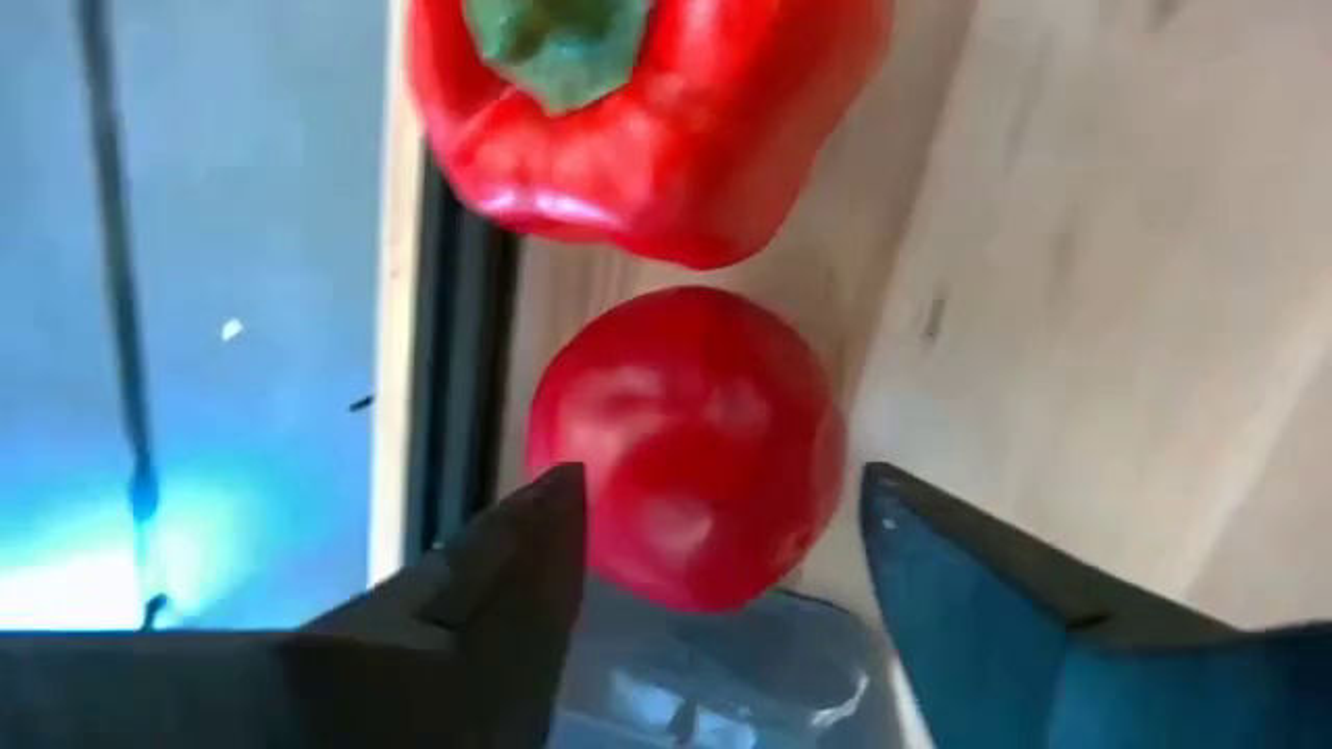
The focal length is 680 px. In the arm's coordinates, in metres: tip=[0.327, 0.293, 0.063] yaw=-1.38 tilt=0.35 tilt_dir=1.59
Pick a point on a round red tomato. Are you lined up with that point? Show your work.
Round red tomato: at (681, 402)
Spot straight below the gripper: (749, 470)
Error right in the picture ≈ -0.013 m
Error up in the picture ≈ 0.012 m
Picture right, in the arm's axes = (cos(yaw), sin(yaw)) = (cos(-1.38), sin(-1.38)) = (0.190, -0.982)
Picture up, in the arm's axes = (-sin(yaw), cos(yaw)) = (0.982, 0.190)
Move = error right × picture right + error up × picture up = -0.013 × (0.190, -0.982) + 0.012 × (0.982, 0.190) = (0.009, 0.015) m
Target = tip + move = (0.327, 0.293) + (0.009, 0.015) = (0.336, 0.308) m
Length of the move = √(0.009² + 0.015²) = 0.017 m
Lined up (within 0.02 m)? 0.017 < 0.02, so yes
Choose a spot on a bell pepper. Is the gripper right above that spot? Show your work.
Bell pepper: at (631, 117)
Spot straight below the gripper: (749, 470)
Error right in the picture ≈ -0.014 m
Error up in the picture ≈ 0.058 m
Picture right, in the arm's axes = (cos(yaw), sin(yaw)) = (cos(-1.38), sin(-1.38)) = (0.190, -0.982)
Picture up, in the arm's axes = (-sin(yaw), cos(yaw)) = (0.982, 0.190)
Move = error right × picture right + error up × picture up = -0.014 × (0.190, -0.982) + 0.058 × (0.982, 0.190) = (0.054, 0.025) m
Target = tip + move = (0.327, 0.293) + (0.054, 0.025) = (0.381, 0.318) m
Length of the move = √(0.054² + 0.025²) = 0.060 m
Lined up (within 0.02 m)? 0.060 ≥ 0.02, so no
